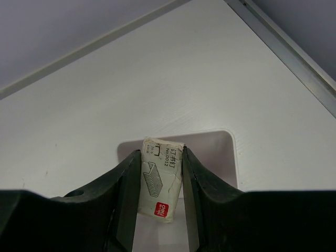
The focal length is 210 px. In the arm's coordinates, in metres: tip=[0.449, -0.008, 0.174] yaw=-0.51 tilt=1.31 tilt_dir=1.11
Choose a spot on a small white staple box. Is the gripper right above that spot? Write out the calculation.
Small white staple box: at (160, 183)
Spot straight below the gripper: (161, 154)
Error right in the image ~ 0.000 m
Error up in the image ~ -0.021 m
Image right, in the arm's axes = (cos(yaw), sin(yaw)) = (cos(-0.51), sin(-0.51)) = (0.873, -0.488)
Image up, in the arm's axes = (-sin(yaw), cos(yaw)) = (0.488, 0.873)
Move = error right * image right + error up * image up = 0.000 * (0.873, -0.488) + (-0.021) * (0.488, 0.873) = (-0.010, -0.018) m
Target = tip + move = (0.449, -0.008) + (-0.010, -0.018) = (0.439, -0.026) m
Distance to move = sqrt((-0.010)**2 + (-0.018)**2) = 0.021 m
Lined up (within 0.02 m)? 0.021 >= 0.02, so no
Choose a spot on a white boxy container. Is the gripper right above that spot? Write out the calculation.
White boxy container: at (223, 153)
Spot straight below the gripper: (161, 154)
Error right in the image ~ 0.045 m
Error up in the image ~ 0.008 m
Image right, in the arm's axes = (cos(yaw), sin(yaw)) = (cos(-0.51), sin(-0.51)) = (0.873, -0.488)
Image up, in the arm's axes = (-sin(yaw), cos(yaw)) = (0.488, 0.873)
Move = error right * image right + error up * image up = 0.045 * (0.873, -0.488) + 0.008 * (0.488, 0.873) = (0.043, -0.015) m
Target = tip + move = (0.449, -0.008) + (0.043, -0.015) = (0.492, -0.023) m
Distance to move = sqrt(0.043**2 + (-0.015)**2) = 0.046 m
Lined up (within 0.02 m)? 0.046 >= 0.02, so no
